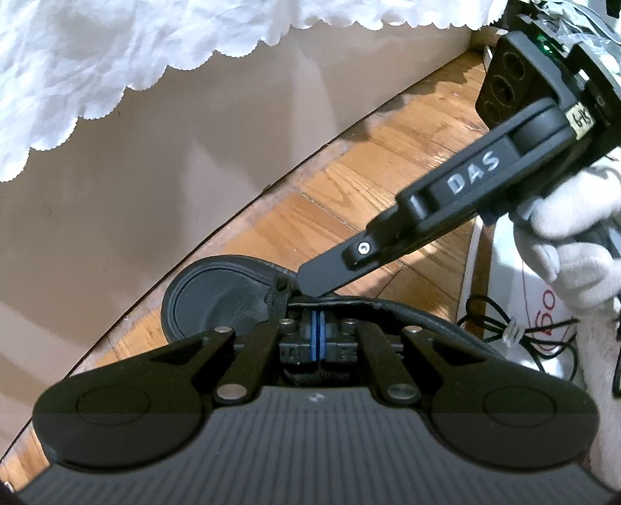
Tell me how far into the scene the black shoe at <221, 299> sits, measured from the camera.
183 mm.

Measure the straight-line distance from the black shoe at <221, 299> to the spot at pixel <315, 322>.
87 mm.

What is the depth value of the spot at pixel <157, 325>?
249 mm.

